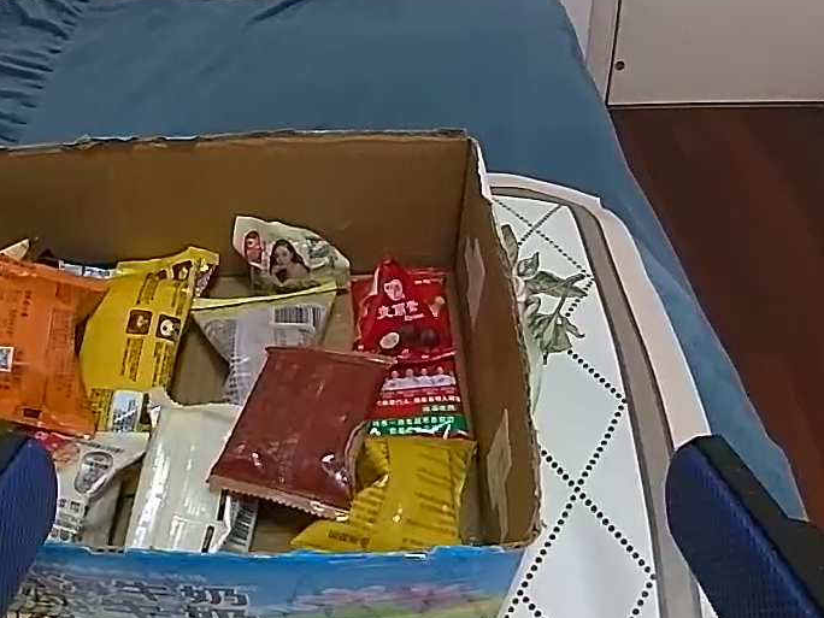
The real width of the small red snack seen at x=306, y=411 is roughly 5.3 cm.
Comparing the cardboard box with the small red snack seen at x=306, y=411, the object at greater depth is the cardboard box.
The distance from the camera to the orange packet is 32.3 cm.
